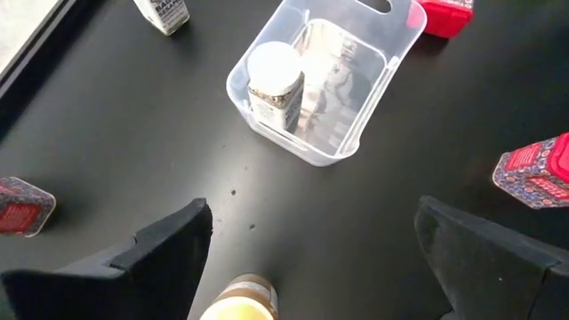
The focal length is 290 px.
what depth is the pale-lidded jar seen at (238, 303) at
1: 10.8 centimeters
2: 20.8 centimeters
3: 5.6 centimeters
2
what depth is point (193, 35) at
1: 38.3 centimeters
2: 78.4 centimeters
1
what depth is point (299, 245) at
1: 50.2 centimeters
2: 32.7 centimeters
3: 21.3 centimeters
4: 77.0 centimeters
2
